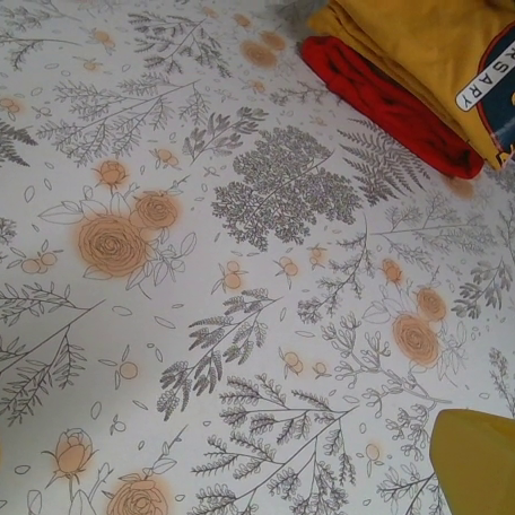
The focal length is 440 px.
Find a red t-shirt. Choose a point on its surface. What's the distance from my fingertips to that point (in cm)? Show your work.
Where the fingertips would meet: at (215, 432), depth ≈ 9.4 cm
Red t-shirt: at (384, 97), depth ≈ 43.4 cm
Forward = object depth − fingertip depth = 43.4 − 9.4 = 34.0 cm
Right of the fingertips ≈ 17.4 cm
Down from the fingertips ≈ -20.7 cm
Distance = √(forward² + right² + down²) = √(34.0² + 17.4² + (-20.7)²) = 43.4 cm
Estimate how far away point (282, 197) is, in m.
0.338
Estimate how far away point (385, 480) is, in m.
0.246
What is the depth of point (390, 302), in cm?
32.0
